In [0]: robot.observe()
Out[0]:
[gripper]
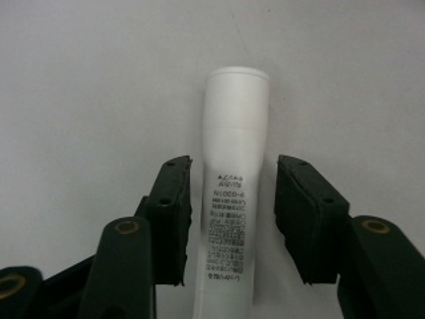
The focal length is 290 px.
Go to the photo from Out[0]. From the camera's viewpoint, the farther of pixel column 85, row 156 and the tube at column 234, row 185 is pixel column 85, row 156.
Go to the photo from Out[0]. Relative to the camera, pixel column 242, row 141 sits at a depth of 0.098 m.
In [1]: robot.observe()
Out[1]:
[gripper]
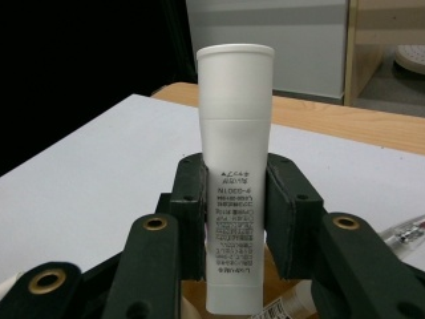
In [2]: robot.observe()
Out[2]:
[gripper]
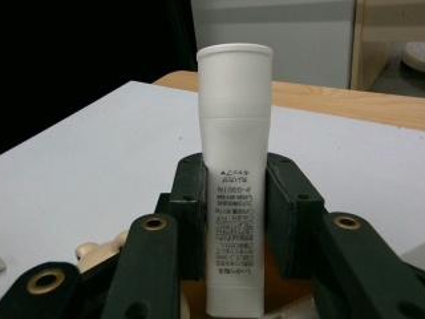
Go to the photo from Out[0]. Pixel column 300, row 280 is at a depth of 0.113 m.
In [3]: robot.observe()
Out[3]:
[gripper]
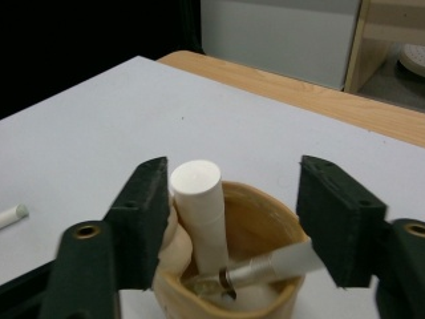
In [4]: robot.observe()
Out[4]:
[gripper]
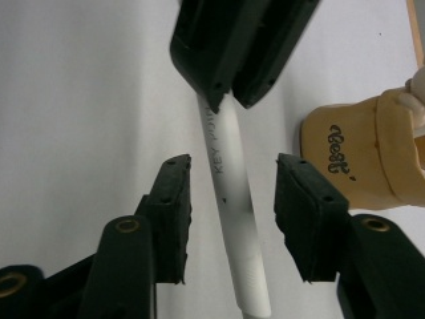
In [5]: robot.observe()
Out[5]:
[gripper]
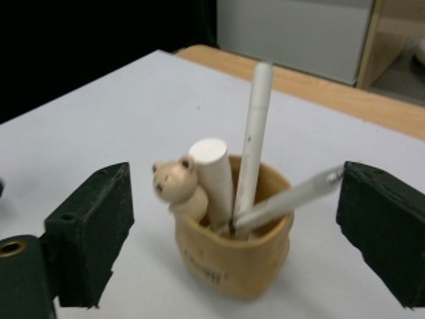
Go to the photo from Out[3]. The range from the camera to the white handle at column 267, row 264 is 0.121 m.
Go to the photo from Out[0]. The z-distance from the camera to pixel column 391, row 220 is 0.113 m.
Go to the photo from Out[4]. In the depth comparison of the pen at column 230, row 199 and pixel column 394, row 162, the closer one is the pen at column 230, row 199.
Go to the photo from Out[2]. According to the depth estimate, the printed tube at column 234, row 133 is 0.076 m from the camera.
